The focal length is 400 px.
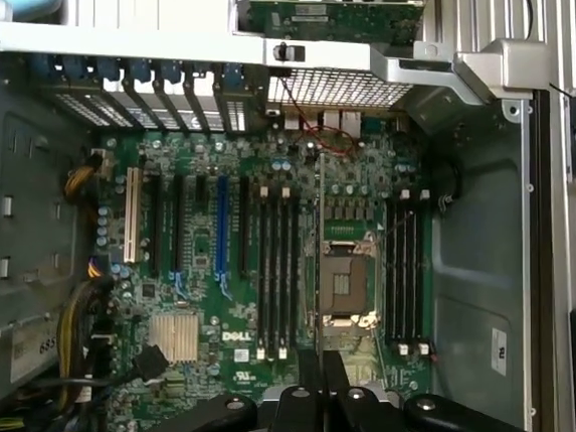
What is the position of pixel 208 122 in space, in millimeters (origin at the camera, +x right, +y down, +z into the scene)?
(-71, -83, 352)

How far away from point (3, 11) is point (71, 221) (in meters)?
0.157

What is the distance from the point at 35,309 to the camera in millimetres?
281

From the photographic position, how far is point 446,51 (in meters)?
0.262

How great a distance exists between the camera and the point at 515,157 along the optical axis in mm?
263

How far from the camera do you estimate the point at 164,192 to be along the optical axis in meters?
0.375

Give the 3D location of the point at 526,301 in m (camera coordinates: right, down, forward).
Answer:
(0.148, 0.053, 0.244)

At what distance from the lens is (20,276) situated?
0.262 m

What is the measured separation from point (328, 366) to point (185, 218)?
0.279 meters

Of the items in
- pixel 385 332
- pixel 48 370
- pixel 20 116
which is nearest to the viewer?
pixel 20 116

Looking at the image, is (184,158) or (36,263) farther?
(184,158)

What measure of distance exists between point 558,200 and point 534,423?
28.0cm

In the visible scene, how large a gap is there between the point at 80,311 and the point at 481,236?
310 mm

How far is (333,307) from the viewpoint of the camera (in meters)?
0.383

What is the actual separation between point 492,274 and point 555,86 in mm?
276

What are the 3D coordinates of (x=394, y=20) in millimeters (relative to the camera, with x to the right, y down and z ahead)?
(93, -171, 343)

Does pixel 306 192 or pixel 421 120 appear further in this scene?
pixel 306 192

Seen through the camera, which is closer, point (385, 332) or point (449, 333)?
point (449, 333)

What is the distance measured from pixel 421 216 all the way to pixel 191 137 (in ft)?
0.783

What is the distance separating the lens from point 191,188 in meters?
0.377

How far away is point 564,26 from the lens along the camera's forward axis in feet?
1.445

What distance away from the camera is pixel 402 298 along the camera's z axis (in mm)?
389

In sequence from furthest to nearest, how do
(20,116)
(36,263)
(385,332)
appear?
(385,332) > (36,263) > (20,116)
